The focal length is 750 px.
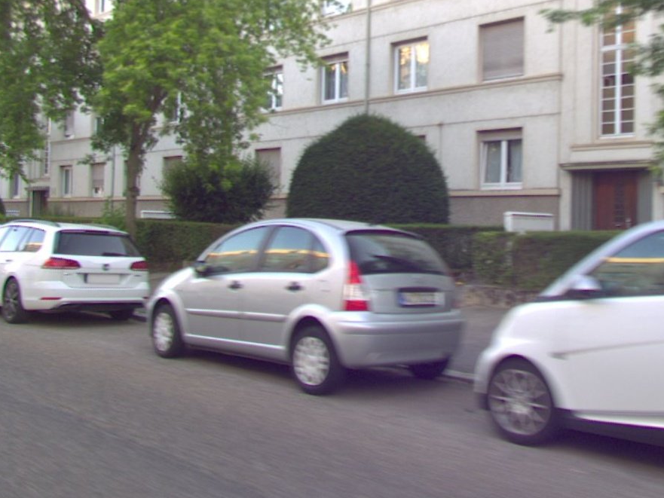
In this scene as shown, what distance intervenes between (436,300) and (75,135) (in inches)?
1470

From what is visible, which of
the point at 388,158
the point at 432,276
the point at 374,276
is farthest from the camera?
the point at 388,158

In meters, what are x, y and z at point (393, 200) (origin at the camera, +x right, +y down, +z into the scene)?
(1.38, -1.03, 16.49)

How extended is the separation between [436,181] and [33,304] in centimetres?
968

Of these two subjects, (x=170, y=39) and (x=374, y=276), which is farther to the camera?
(x=170, y=39)

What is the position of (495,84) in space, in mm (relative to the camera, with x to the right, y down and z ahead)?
(4617, -4500, 20579)

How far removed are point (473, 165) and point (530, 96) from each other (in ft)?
8.50

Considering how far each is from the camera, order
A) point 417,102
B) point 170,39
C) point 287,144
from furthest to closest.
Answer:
point 287,144
point 417,102
point 170,39

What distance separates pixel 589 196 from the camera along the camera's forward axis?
18940 mm

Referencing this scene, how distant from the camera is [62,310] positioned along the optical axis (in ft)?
35.1

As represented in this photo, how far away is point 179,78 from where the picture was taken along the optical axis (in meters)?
14.7

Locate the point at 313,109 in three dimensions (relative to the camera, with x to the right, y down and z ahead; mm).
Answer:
(-579, -4771, 26502)

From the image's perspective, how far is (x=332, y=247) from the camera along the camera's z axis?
6596mm

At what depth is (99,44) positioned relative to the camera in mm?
15284

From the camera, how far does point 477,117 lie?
69.4 feet

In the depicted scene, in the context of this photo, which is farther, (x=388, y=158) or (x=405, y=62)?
(x=405, y=62)

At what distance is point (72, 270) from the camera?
35.3ft

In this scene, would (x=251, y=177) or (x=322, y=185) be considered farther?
(x=251, y=177)

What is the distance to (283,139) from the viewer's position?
2781 centimetres

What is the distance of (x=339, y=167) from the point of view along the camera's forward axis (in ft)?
54.8

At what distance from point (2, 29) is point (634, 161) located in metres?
14.4

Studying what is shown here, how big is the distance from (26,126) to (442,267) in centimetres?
1341

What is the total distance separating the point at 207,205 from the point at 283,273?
16.1 meters
